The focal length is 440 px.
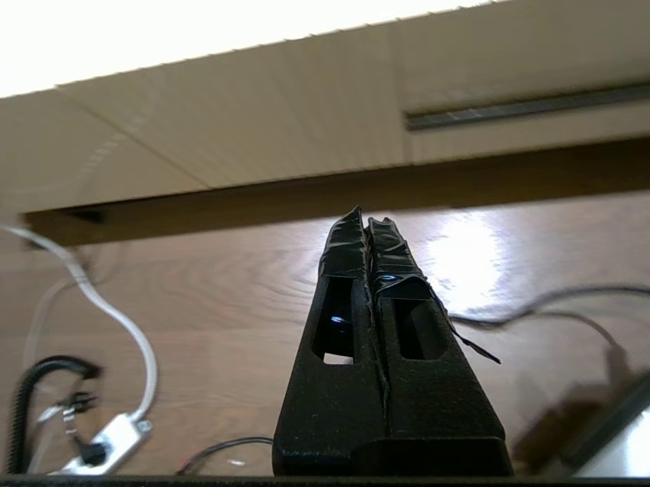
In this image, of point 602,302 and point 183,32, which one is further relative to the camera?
point 602,302

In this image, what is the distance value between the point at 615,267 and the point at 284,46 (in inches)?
22.64

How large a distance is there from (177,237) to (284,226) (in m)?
0.207

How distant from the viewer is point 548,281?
660 millimetres

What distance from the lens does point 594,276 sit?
64.8 cm

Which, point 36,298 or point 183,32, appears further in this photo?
point 36,298

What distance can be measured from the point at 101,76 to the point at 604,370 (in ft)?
2.359

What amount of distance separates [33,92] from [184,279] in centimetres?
44.7

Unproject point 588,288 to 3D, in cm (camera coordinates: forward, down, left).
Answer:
(64.7, 6.6, -38.7)

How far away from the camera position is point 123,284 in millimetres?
829

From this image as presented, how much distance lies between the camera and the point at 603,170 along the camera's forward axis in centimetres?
67.2

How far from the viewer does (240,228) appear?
79.1cm

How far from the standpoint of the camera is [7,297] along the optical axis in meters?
0.889

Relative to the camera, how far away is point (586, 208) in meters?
0.668

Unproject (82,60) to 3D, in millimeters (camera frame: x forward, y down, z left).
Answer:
(390, -163, 217)

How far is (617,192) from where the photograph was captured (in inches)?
26.09
